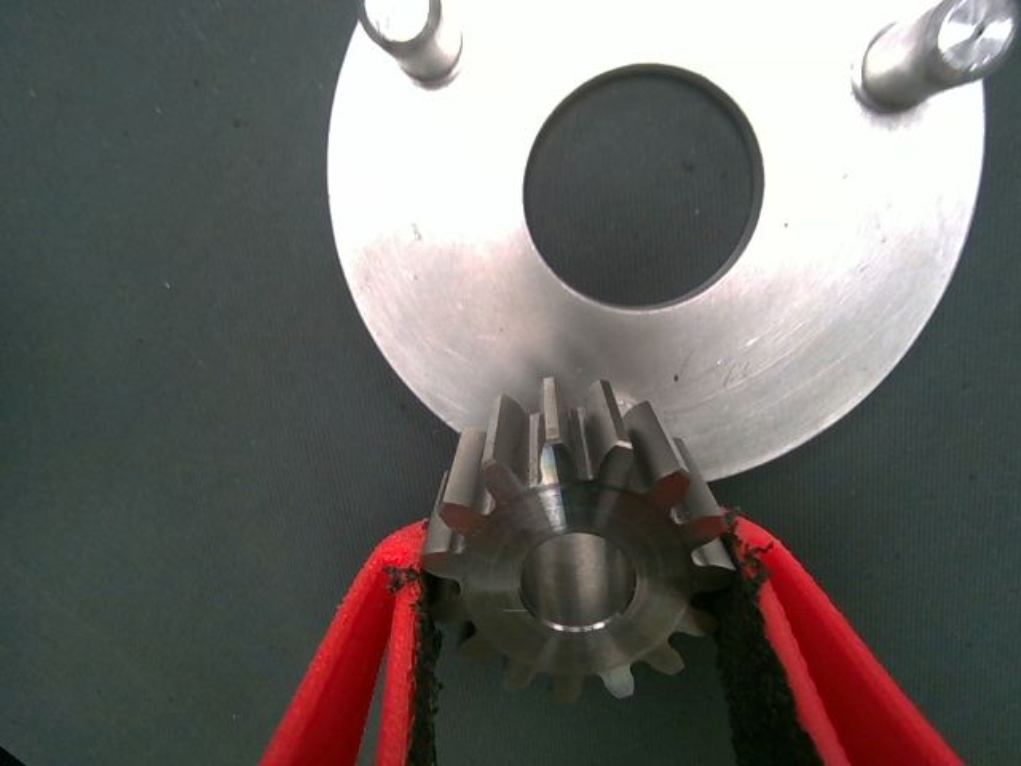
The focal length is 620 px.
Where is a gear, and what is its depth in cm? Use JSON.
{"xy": [576, 522], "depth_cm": 7.9}
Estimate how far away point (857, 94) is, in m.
0.12
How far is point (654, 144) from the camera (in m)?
0.13
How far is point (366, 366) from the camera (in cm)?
15.0
